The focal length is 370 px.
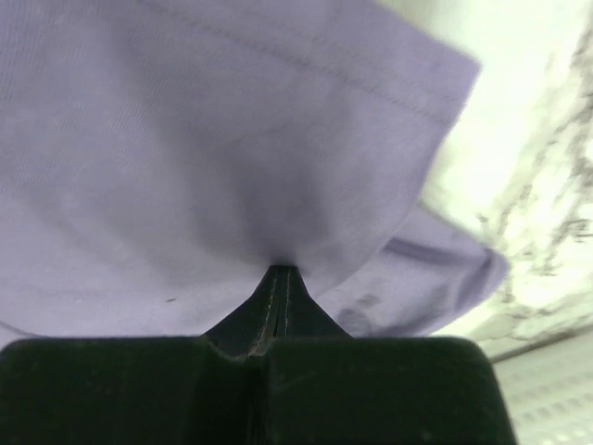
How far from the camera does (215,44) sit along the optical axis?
0.307 ft

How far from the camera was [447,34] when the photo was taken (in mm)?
104

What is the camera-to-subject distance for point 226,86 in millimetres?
101

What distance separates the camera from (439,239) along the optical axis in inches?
6.52

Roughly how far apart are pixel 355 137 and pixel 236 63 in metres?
0.043

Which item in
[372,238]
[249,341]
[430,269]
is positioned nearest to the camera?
[249,341]

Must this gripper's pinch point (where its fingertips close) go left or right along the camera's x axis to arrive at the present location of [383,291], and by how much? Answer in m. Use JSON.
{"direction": "right", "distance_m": 0.048}

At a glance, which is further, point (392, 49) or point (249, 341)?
point (392, 49)

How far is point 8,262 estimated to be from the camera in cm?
12.4

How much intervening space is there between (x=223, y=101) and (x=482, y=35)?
79mm

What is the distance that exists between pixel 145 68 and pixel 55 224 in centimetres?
6.3

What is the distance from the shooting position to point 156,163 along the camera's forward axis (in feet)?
0.371

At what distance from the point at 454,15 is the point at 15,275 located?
0.166m

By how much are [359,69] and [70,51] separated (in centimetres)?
7.5

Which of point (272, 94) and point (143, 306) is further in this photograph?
point (143, 306)

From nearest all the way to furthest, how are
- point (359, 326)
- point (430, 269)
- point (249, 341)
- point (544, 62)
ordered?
point (249, 341) < point (544, 62) < point (430, 269) < point (359, 326)

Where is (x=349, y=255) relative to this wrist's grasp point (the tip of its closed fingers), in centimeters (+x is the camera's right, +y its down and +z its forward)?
(2.7, -0.7, 0.2)

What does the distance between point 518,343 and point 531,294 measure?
0.243 feet

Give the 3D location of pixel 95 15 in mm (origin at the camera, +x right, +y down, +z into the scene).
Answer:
(-48, -49, 84)

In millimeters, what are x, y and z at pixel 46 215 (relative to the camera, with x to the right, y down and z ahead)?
(-82, -3, 116)

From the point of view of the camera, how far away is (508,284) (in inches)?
8.28

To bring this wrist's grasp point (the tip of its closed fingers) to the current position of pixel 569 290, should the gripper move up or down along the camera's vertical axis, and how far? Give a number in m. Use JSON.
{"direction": "down", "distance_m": 0.023}

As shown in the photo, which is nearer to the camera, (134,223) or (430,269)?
(134,223)

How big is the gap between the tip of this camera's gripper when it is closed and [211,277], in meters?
0.030

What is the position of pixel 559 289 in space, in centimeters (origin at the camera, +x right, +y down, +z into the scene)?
(16.6, 4.2, 23.0)

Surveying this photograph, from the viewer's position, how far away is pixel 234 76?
100 mm

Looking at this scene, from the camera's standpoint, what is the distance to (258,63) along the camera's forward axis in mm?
98
